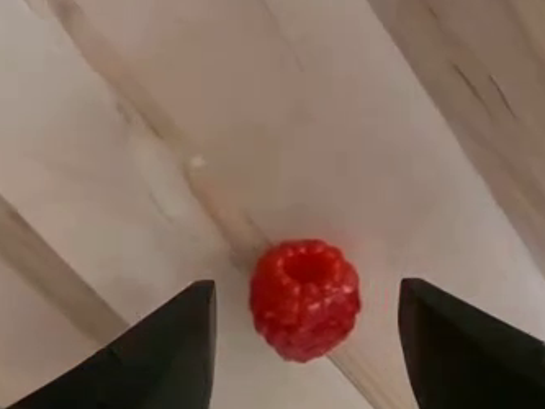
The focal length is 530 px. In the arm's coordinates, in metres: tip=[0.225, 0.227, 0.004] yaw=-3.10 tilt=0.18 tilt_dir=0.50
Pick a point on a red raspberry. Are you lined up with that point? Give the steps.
Red raspberry: pixel (305, 296)
Where the gripper would land: (315, 300)
Error right in the image ≈ -0.002 m
Error up in the image ≈ 0.002 m
Image right, in the arm's axes = (cos(yaw), sin(yaw)) = (cos(-3.10), sin(-3.10)) = (-0.999, -0.042)
Image up, in the arm's axes = (-sin(yaw), cos(yaw)) = (0.042, -0.999)
Move = error right * image right + error up * image up = -0.002 * (-0.999, -0.042) + 0.002 * (0.042, -0.999) = (0.002, -0.002) m
Target = tip + move = (0.225, 0.227) + (0.002, -0.002) = (0.227, 0.225) m
Distance to move = sqrt(0.002^2 + (-0.002)^2) = 0.003 m
Lined up (within 0.02 m)? 0.003 < 0.02, so yes
